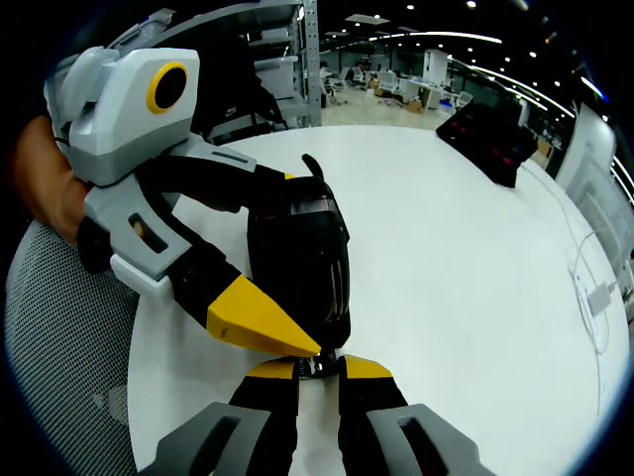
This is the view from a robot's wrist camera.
**Question:** distance from camera to the point at <195, 322>? Report lengths in inches. A rough figure will do. Just the number.
**Answer:** 6

**Question:** Does the black tape measure at <298, 253> sit beyond the 6 inches mark from the camera? True or false?
**Answer:** false

**Question:** dist the point at <337, 143> to the point at <429, 86>? Report lengths in inches. A rough figure will do. Just the number.
**Answer:** 157

**Question:** Out of the point at <448, 178> and the point at <429, 86>, which is closer in?
**Answer:** point at <448, 178>

**Question:** Distance between the point at <462, 238> and the black tape measure at <298, 253> please
Report lengths in inches. A rough figure will do. Just the number.
**Answer:** 7

**Question:** Depth of the point at <301, 111> minus depth of the point at <462, 238>? Report lengths in inches. A rough figure will do. Just the number.
**Answer:** 27

